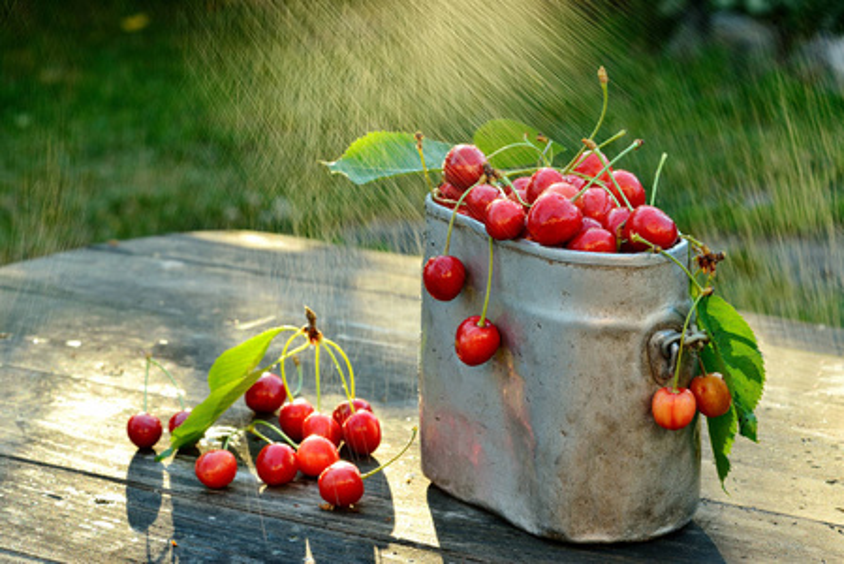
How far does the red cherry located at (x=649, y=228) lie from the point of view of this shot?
Roughly 76.0 cm

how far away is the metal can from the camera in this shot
Roughly 78.3 cm

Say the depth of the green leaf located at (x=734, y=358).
Roughly 79.4 cm

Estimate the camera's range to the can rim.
Roughly 76.6 cm

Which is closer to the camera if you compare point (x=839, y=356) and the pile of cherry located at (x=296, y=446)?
The pile of cherry located at (x=296, y=446)

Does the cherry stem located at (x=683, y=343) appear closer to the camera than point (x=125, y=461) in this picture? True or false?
True

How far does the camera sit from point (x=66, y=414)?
Roughly 94.9 cm

